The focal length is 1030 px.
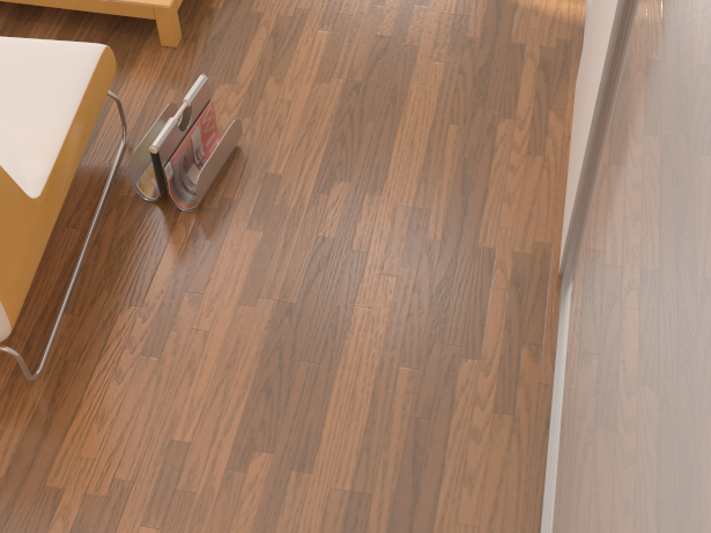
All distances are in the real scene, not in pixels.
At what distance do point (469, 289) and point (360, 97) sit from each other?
727 mm

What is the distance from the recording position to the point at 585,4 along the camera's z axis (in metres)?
3.12

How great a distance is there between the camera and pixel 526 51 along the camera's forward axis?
2.98 metres

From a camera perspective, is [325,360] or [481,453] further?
[325,360]

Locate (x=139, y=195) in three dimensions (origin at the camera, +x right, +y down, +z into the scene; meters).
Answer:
(-0.55, -0.18, 2.64)

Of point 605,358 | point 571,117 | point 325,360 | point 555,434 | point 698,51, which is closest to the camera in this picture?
point 698,51

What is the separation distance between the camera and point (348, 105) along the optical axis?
112 inches

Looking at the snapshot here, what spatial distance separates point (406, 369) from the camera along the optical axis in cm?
230

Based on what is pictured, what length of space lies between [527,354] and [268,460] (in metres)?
0.63

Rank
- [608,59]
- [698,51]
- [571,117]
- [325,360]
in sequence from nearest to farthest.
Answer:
[698,51] < [608,59] < [325,360] < [571,117]

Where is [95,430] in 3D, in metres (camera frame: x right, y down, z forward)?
(-0.55, 0.35, 2.21)

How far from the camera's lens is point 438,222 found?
101 inches

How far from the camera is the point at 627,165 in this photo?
150 centimetres

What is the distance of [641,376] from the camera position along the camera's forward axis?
1.10 meters

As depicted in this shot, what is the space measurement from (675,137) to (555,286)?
1.37 meters

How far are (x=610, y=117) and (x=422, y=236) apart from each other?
30.1 inches

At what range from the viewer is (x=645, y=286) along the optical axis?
3.78 ft

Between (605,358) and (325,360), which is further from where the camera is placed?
(325,360)

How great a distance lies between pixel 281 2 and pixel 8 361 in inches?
55.8

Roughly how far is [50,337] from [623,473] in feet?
5.16

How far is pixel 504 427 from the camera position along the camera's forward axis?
2.20 m

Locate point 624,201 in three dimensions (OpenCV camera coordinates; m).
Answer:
(0.39, -0.09, 1.46)
